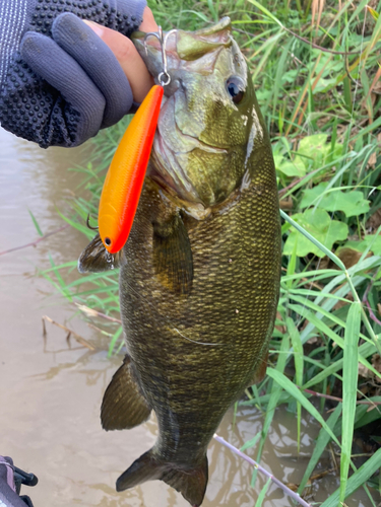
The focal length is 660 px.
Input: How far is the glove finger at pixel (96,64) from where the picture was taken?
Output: It's 13.8 inches away.
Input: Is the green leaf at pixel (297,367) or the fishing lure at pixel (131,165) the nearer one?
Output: The nearer one is the fishing lure.
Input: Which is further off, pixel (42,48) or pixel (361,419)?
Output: It's pixel (361,419).
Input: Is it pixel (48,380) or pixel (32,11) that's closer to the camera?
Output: Pixel (32,11), I think.
